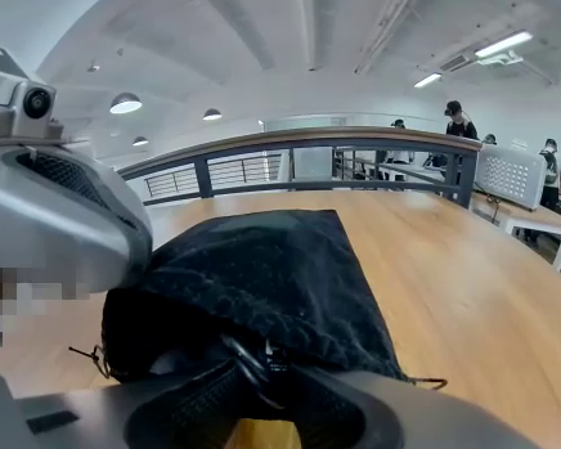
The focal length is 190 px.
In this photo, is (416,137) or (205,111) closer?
(416,137)

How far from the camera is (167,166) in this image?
921mm

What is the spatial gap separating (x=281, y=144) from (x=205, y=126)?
19.293 ft

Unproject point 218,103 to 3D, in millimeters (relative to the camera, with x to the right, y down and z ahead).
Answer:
(-1720, -3536, 5160)

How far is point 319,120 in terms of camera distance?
18.078 ft

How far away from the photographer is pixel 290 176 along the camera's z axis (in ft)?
18.573

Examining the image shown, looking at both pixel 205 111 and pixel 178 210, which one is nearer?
pixel 178 210

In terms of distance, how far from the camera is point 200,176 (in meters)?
0.922

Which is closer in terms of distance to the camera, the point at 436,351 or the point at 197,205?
the point at 436,351

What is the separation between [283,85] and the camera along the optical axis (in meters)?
4.886

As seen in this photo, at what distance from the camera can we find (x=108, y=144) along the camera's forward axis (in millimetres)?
4408

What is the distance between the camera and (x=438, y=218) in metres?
0.421

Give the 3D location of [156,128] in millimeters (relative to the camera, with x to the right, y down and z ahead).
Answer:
(-3869, -3245, 5415)

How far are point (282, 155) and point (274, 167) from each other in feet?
1.767

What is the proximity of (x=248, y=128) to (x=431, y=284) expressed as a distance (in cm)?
627.9

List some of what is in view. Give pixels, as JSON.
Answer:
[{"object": "bag", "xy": [272, 272]}, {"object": "railing", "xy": [296, 152]}]

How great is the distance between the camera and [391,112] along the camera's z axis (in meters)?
5.039

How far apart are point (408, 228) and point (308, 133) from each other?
59.6 centimetres
